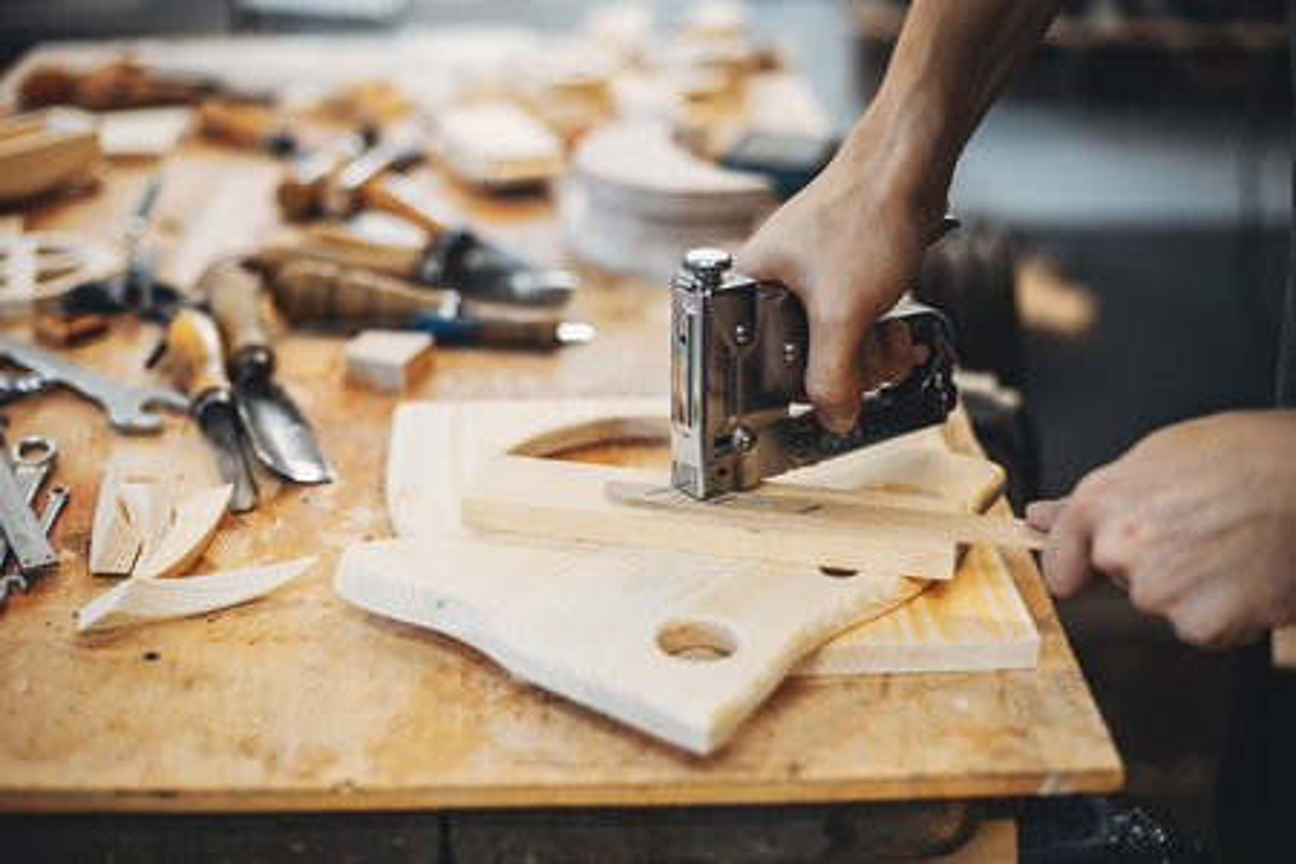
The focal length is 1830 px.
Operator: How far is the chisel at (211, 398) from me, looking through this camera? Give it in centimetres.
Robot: around 117.4 cm
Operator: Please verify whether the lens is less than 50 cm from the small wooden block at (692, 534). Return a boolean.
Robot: false
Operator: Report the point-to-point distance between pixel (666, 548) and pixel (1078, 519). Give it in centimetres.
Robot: around 22.4 cm
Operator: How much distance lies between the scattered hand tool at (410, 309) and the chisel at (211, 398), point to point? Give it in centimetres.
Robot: around 20.1 cm
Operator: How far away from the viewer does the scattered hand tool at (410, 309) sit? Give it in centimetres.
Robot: around 133.0 cm
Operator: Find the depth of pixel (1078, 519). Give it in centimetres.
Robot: around 93.3 cm
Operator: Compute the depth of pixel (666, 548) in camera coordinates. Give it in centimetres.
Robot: around 100.8 cm
